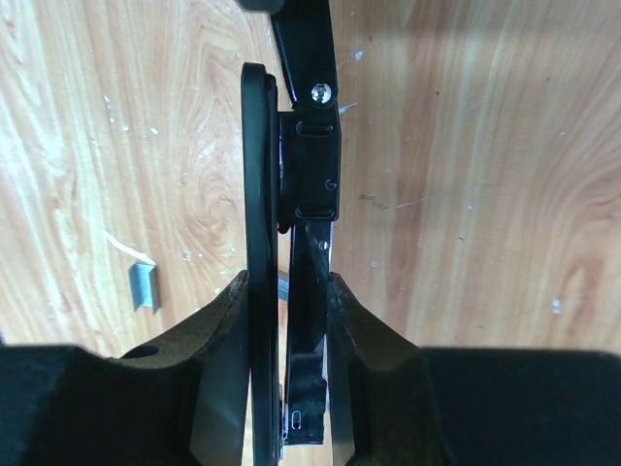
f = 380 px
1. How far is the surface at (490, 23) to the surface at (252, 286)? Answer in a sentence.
It's about 13.9 cm.
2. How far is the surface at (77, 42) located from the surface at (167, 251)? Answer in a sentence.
The distance is about 11.0 cm.
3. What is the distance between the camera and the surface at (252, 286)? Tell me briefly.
Close to 12.0 cm.
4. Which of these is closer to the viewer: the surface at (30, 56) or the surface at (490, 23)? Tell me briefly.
Going with the surface at (490, 23).
